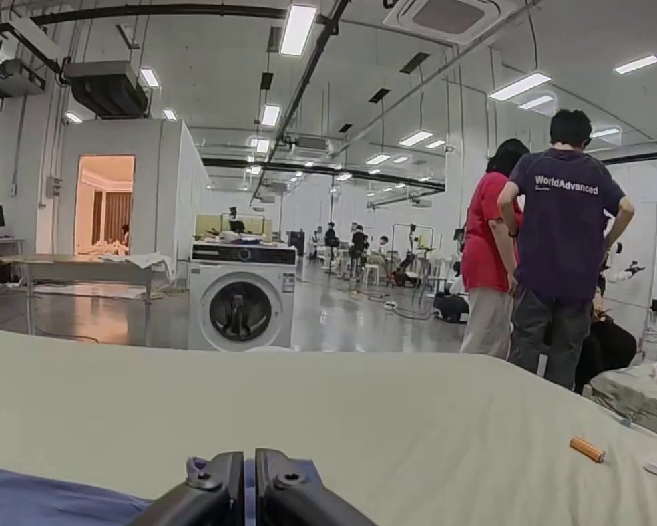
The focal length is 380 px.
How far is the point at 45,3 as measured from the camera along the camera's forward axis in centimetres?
431.4

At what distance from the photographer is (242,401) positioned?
66.6 centimetres

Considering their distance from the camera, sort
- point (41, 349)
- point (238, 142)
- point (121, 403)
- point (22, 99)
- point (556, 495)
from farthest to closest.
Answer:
point (238, 142), point (22, 99), point (41, 349), point (121, 403), point (556, 495)

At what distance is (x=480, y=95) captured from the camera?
23.221 feet

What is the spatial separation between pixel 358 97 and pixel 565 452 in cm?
985.2

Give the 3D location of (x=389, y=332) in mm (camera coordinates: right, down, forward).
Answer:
(685, 751, 4122)

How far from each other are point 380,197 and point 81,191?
20.702 feet

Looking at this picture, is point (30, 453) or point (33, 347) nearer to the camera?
point (30, 453)

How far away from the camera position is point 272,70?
8.275 metres

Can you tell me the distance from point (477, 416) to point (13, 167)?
734.3 cm

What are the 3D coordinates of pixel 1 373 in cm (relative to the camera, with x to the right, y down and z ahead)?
(-66.8, 22.3, 55.6)

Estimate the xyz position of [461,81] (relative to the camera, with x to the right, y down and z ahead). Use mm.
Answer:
(2799, -3657, 6985)

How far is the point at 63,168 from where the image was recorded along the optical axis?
576.1 centimetres

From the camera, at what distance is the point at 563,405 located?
747 mm

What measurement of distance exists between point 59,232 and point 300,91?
17.272ft

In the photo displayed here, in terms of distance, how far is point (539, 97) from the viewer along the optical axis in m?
7.849

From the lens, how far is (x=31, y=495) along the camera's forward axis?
0.276 metres

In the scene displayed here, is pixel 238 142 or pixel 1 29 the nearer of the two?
pixel 1 29

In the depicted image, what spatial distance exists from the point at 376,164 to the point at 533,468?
336.95 inches

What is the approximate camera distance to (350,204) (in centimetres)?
838.4

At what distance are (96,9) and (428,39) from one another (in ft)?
20.365

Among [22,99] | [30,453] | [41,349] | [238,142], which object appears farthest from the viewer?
[238,142]
